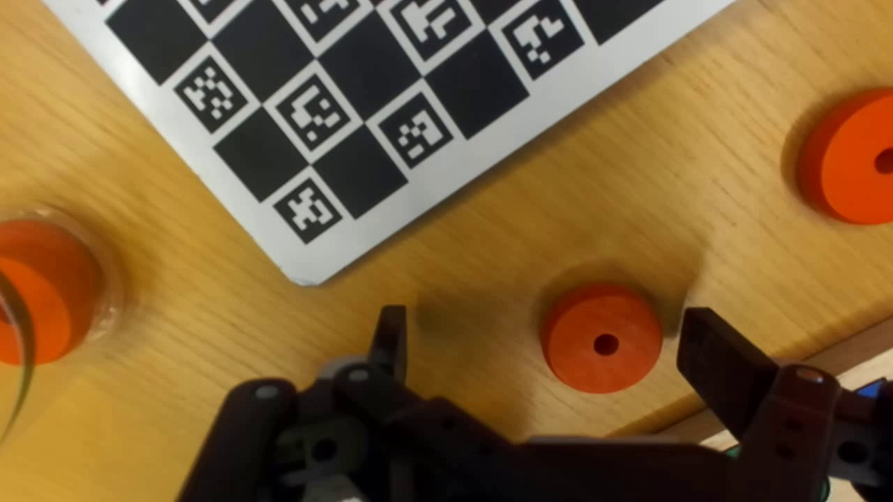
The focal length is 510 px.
Q: i need the depth for the red-orange disc @ (604, 363)
Use a full sentence.
A: Judging by eye, the red-orange disc @ (604, 363) is 6.4 inches from the camera.
Q: Any idea how wide the red-orange disc @ (604, 363) is? Use a full sentence.
A: Measured across, the red-orange disc @ (604, 363) comes to 1.5 inches.
